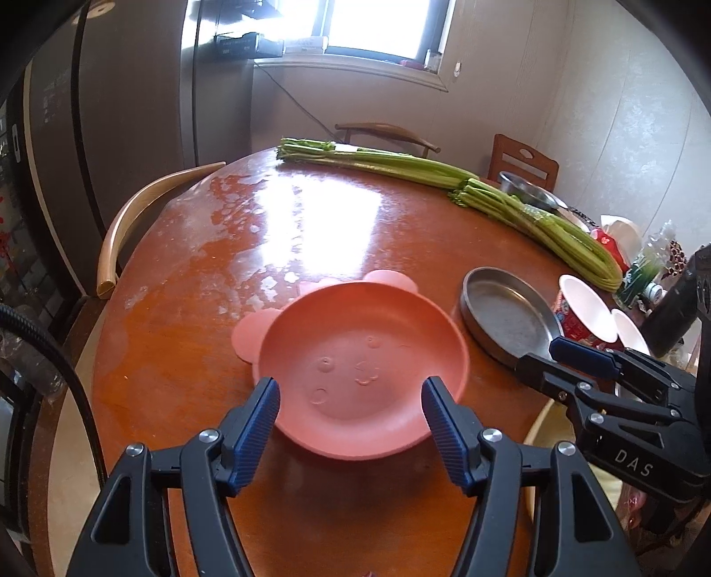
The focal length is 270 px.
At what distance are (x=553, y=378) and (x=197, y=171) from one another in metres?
0.708

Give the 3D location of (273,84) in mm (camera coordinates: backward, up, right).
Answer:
(-883, 1030, -359)

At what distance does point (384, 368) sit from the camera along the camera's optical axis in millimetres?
200

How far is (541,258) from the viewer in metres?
0.393

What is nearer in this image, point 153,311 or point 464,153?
point 153,311

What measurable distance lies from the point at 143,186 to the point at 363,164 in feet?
2.292

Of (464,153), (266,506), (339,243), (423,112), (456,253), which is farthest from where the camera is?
(464,153)

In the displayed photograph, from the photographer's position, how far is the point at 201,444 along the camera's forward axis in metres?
0.067

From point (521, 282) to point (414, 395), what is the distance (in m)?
0.216

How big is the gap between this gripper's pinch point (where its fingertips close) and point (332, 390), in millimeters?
57

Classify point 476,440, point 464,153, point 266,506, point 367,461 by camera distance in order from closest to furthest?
point 476,440, point 266,506, point 367,461, point 464,153

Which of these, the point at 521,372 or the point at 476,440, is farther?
the point at 521,372

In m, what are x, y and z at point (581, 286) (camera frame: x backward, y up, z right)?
(-0.268, 0.031, 0.305)

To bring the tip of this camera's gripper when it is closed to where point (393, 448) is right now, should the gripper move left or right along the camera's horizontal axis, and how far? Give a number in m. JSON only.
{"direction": "right", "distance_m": 0.023}

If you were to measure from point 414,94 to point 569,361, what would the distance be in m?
1.335

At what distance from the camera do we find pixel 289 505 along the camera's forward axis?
0.421 ft

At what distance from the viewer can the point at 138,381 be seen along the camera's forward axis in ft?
0.510

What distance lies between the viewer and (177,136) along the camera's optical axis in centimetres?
51.2

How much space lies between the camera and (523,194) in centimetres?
47.0

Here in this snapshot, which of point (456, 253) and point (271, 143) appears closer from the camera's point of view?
point (456, 253)

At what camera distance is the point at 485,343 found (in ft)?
0.733

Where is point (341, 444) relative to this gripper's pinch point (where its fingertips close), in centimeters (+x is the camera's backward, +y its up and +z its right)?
(-1.3, -4.2, -0.6)

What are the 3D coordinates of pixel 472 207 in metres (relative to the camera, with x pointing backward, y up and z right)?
(-0.467, 0.200, 0.232)

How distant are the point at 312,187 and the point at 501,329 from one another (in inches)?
13.35

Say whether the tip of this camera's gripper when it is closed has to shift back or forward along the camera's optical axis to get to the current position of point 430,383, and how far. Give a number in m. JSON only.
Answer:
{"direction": "back", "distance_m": 0.022}

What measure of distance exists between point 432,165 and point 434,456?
50.2 cm

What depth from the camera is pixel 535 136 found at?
103.9 cm
